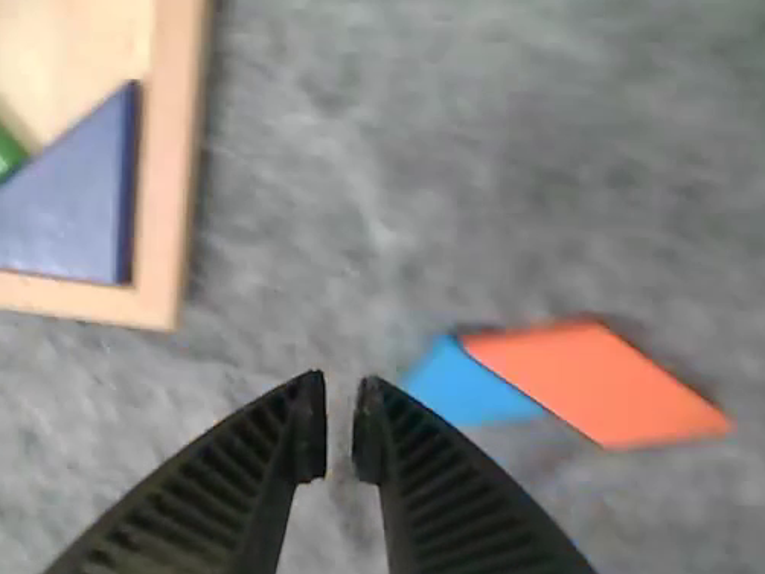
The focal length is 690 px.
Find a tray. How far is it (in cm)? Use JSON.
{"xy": [185, 104], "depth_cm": 15.2}
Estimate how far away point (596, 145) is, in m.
0.162
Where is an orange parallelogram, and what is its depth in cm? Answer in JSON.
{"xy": [588, 379], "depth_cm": 17.3}
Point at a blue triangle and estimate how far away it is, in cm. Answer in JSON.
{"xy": [459, 385], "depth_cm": 17.5}
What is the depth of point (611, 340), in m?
0.169
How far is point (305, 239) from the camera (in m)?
0.170
